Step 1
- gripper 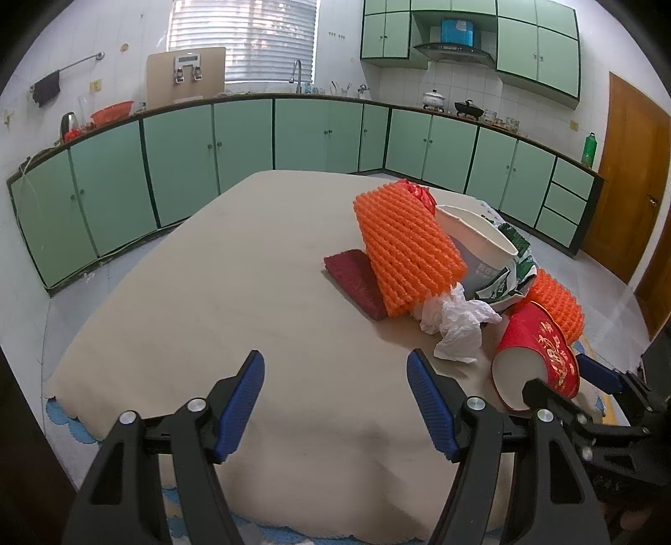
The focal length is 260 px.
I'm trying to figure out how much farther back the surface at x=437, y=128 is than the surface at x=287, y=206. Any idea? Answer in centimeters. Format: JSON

{"estimate_cm": 151.3}

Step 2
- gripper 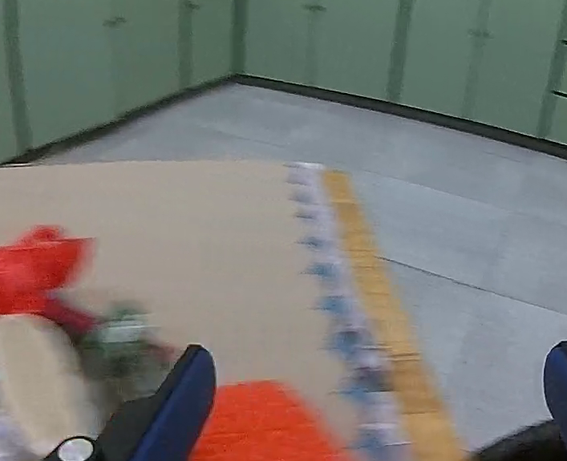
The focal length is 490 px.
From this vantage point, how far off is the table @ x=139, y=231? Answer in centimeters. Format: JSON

{"estimate_cm": 41.0}

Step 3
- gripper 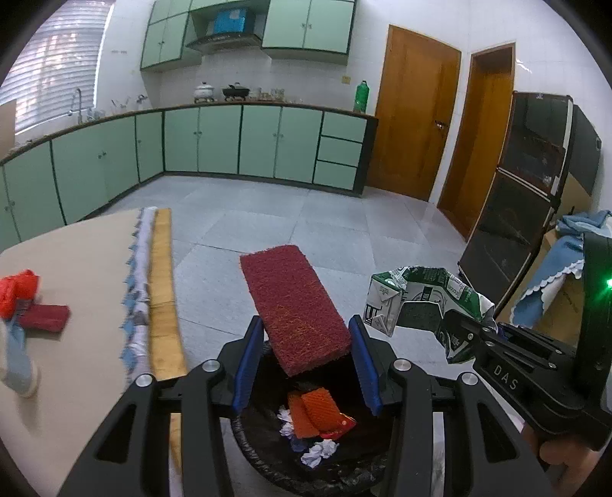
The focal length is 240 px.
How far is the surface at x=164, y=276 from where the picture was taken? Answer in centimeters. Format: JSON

{"estimate_cm": 26.9}

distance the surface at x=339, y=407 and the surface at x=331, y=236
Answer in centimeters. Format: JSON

{"estimate_cm": 105.3}

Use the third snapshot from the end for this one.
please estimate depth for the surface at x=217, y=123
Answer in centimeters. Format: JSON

{"estimate_cm": 118.4}

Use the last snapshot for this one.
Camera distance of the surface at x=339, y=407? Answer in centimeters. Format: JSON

{"estimate_cm": 49.9}

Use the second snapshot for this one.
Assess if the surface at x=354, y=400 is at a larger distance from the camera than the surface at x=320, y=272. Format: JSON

{"estimate": false}

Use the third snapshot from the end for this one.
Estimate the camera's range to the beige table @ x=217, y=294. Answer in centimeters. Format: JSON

{"estimate_cm": 21.5}

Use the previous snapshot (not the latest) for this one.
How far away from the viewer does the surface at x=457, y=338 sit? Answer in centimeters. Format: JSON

{"estimate_cm": 99.6}

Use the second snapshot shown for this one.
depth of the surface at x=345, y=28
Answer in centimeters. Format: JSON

{"estimate_cm": 219.6}

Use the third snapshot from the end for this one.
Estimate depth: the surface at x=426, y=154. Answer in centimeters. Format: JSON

{"estimate_cm": 210.7}

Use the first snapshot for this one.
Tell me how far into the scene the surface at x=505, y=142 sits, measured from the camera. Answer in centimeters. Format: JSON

{"estimate_cm": 151.9}

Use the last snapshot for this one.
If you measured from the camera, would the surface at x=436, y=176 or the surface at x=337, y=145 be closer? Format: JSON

{"estimate": "surface at x=337, y=145"}

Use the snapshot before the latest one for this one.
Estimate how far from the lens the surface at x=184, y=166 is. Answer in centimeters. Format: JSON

{"estimate_cm": 51.6}

